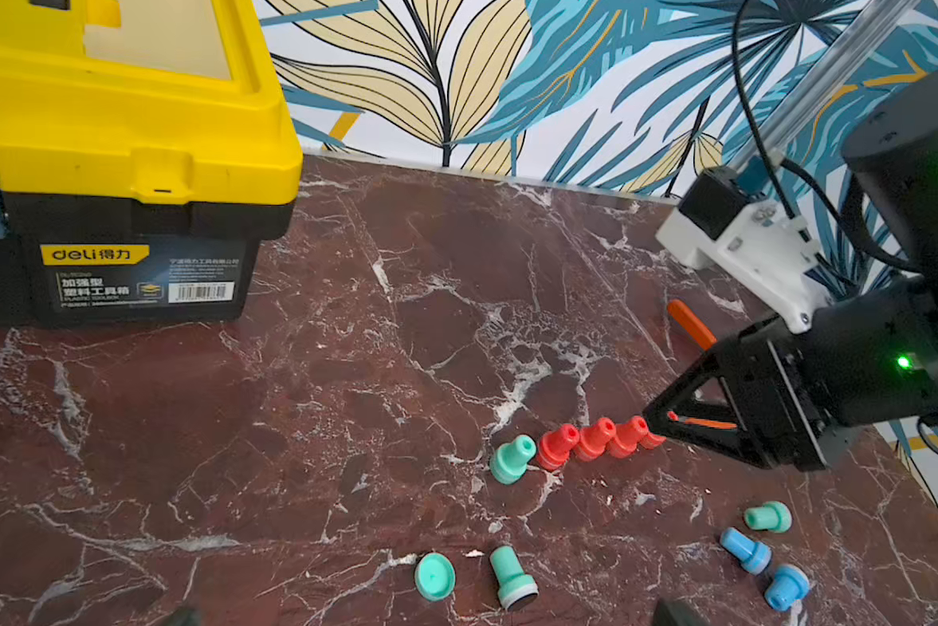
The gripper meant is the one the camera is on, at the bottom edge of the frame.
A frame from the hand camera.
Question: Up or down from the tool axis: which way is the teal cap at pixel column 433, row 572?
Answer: Down

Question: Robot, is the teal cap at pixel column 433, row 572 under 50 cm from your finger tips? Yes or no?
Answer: Yes

